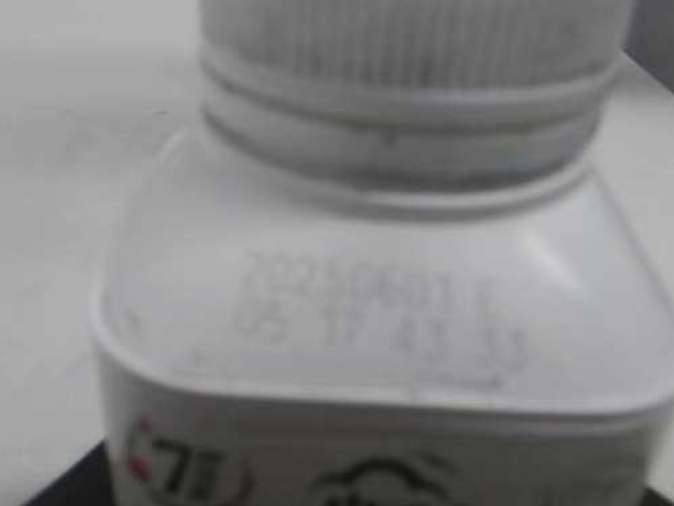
The spot at pixel (x=635, y=94) is more remote from the camera than the spot at pixel (x=63, y=170) by 10.3 centimetres.
Depth-wise, of the spot at pixel (x=73, y=135) and the spot at pixel (x=49, y=241), the nearer is the spot at pixel (x=49, y=241).
A string stretched from the spot at pixel (x=63, y=170) to the spot at pixel (x=635, y=94) would measure 29.6 centimetres.
Measured from the camera, the spot at pixel (x=0, y=47) is 37.1 centimetres away.
The spot at pixel (x=24, y=434) is at a depth of 15.7 centimetres.
